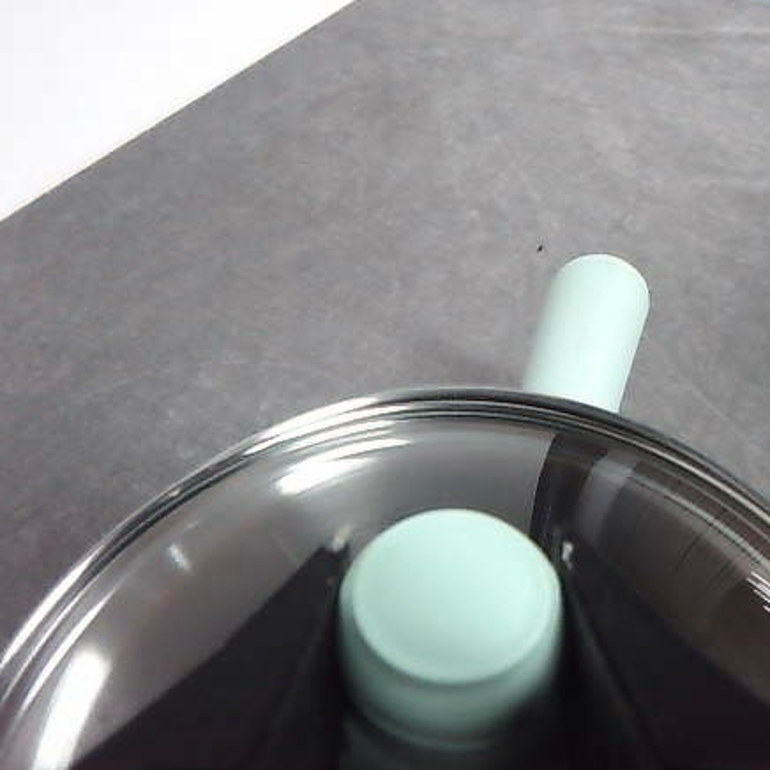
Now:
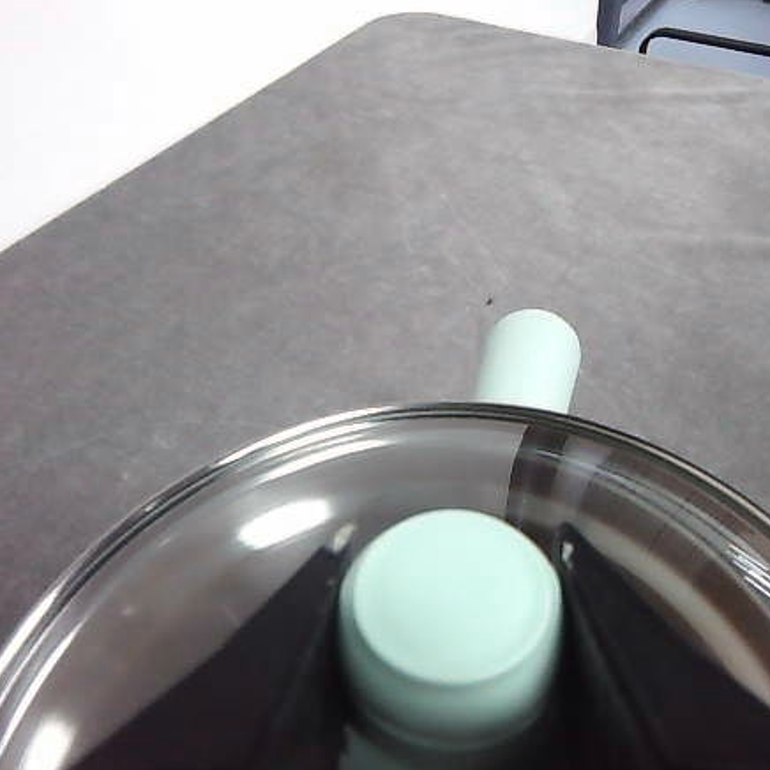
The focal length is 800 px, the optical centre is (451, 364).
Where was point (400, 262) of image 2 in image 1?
[448, 206]
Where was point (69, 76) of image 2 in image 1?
[119, 10]
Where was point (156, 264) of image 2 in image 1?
[204, 203]
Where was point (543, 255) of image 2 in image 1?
[597, 201]
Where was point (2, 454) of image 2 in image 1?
[52, 389]
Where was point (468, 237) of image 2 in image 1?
[520, 181]
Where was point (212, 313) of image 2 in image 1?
[259, 254]
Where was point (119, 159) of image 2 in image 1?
[168, 97]
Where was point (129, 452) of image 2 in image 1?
[175, 391]
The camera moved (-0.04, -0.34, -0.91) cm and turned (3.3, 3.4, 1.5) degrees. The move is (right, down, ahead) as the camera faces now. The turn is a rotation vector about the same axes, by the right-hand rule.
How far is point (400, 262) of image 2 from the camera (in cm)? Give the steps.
Match in image 1: (448, 206)
Lens distortion: small
Corrected for the turn = (448, 206) rotated by (-3.3, -3.4, -1.5) degrees = (397, 254)
Parallax in y = 254 − 262 = -8 px, too small to triangulate
Depth ≈ 49.4 cm
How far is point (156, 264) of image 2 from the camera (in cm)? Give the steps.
Match in image 1: (204, 203)
Lens distortion: small
Corrected for the turn = (204, 203) rotated by (-3.3, -3.4, -1.5) degrees = (150, 255)
Parallax in y = 255 − 264 = -9 px, too small to triangulate
Depth ≈ 49.2 cm
